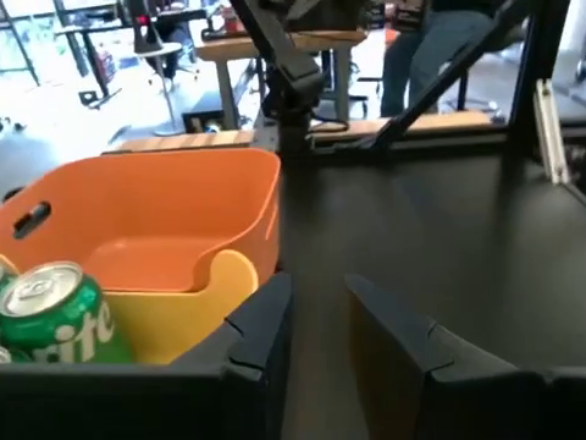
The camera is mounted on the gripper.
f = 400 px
Operator: In the actual world, point (270, 411) is how far from point (238, 322) (cm)? Round it. Say it as you would aloud.
Robot: two centimetres
Operator: Please tell me whether point (259, 179) or point (62, 61) is farther from the camera.
Robot: point (62, 61)
Operator: What's the depth to point (270, 411) (cm)? Round it. Say it as you would aloud.
Robot: six centimetres
Operator: I'm checking: point (562, 192) further than 37 centimetres from the camera?
Robot: yep
Operator: point (238, 322) or point (360, 143) nearer to camera
Robot: point (238, 322)
Operator: Please tell me the depth of point (449, 69) as seen from the camera. [cm] Round it. Say it as you would aloud.
Robot: fifty-eight centimetres
Operator: Roughly how far is point (360, 143) from point (562, 192) in the actual scene (cm)? Round it. Say it as you would aloud.
Robot: twenty-nine centimetres
